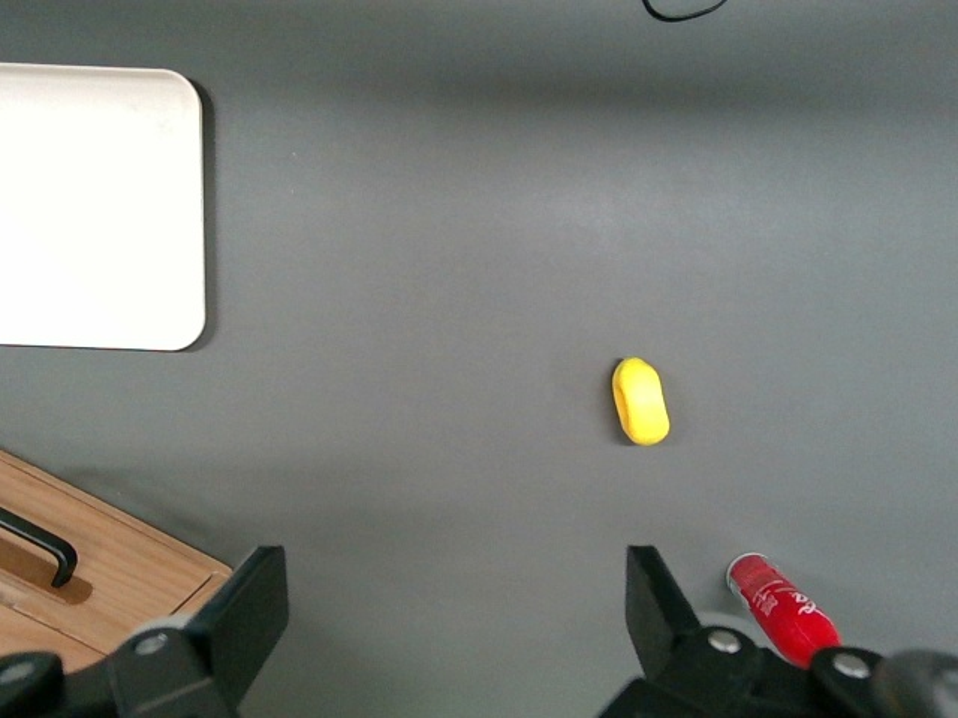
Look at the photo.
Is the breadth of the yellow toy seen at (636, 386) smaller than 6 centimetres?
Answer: Yes.
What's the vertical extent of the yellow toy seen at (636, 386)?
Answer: It stands 5.2 centimetres high.
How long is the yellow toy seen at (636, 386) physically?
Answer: That's around 8.3 centimetres.
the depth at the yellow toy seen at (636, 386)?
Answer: Approximately 53.3 centimetres.
